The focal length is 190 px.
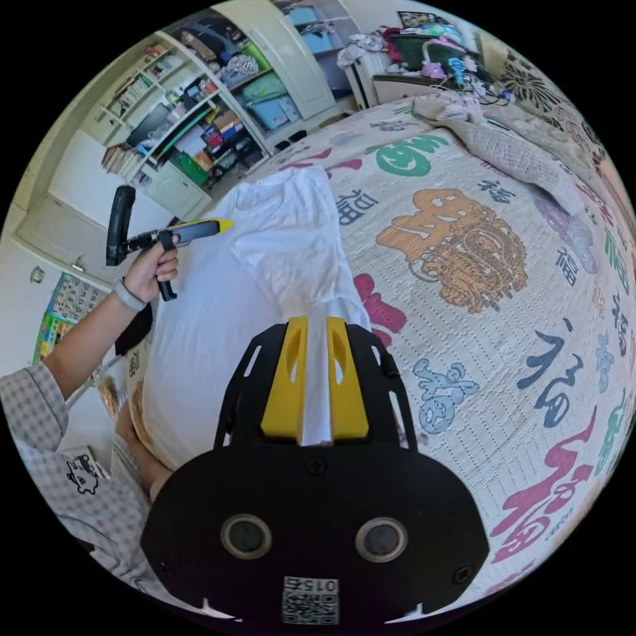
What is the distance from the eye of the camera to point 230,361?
0.24 m

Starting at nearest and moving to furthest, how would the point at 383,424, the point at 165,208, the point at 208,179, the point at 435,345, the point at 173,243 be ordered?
the point at 383,424, the point at 435,345, the point at 173,243, the point at 165,208, the point at 208,179

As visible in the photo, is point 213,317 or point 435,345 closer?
point 435,345

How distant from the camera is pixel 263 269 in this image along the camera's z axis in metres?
0.26

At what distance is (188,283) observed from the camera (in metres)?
0.34

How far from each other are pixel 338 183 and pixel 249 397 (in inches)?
12.81

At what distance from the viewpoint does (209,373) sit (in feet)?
0.81

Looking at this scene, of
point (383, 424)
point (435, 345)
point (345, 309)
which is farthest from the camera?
point (345, 309)

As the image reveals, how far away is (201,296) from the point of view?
12.01 inches

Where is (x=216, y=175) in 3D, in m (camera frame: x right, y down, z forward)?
(-1.184, -1.720, 1.615)

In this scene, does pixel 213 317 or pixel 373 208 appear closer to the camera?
pixel 373 208

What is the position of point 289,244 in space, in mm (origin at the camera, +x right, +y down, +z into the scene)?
(-38, -110, 251)

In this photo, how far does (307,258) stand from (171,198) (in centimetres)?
205.8

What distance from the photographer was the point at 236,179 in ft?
4.74

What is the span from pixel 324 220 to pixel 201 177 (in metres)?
2.14

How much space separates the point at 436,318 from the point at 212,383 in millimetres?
294

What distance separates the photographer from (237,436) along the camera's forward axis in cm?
5.4

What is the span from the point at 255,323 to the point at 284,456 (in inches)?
8.07

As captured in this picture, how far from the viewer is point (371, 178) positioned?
238mm

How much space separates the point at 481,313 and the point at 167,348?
0.51m

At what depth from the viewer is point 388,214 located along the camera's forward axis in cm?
21.1

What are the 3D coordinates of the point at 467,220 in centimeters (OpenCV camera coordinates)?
(19.1, -12.6, 16.7)

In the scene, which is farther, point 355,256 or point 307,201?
point 307,201
